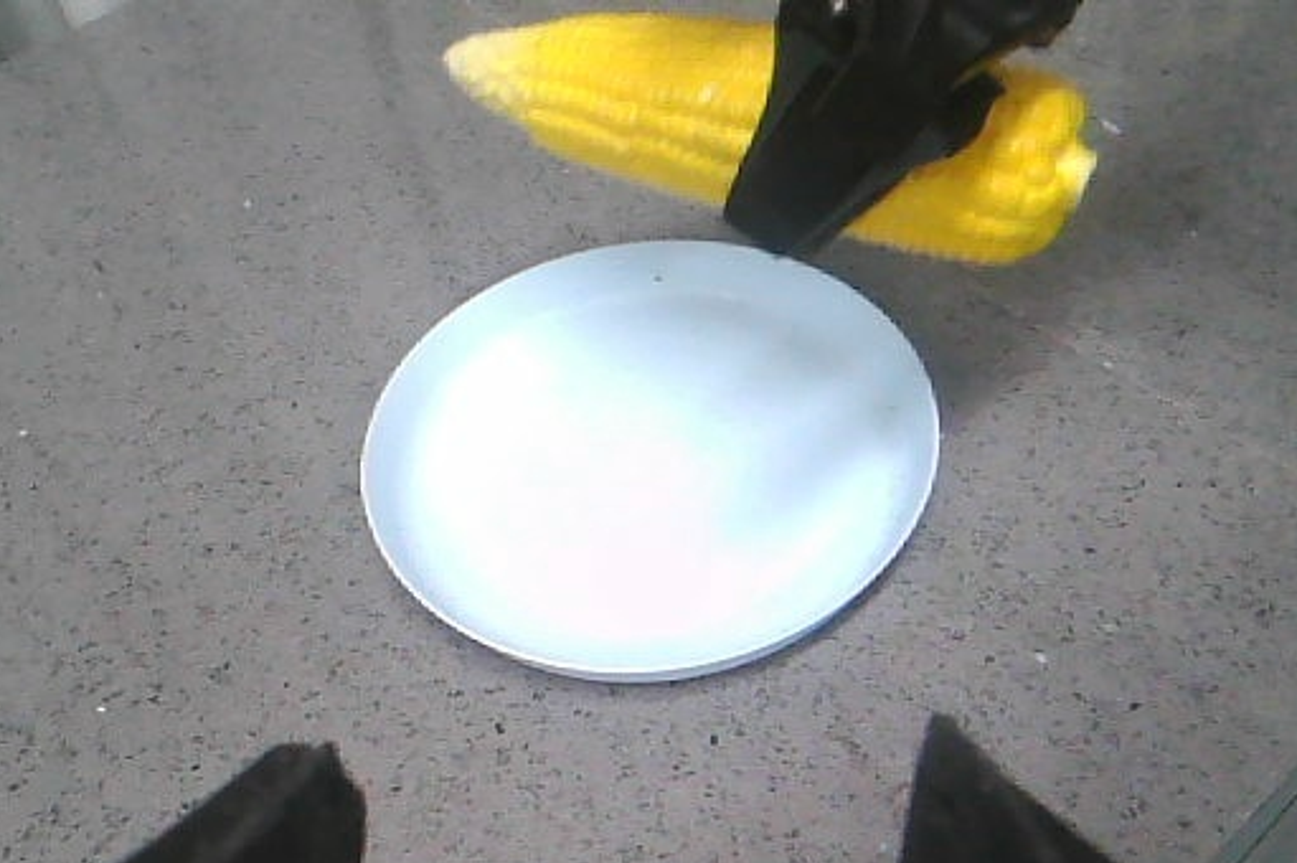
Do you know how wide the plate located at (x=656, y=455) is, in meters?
0.183
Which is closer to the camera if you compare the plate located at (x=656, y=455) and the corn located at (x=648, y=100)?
corn
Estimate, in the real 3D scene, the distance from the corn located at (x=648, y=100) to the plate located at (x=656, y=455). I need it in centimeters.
11.8
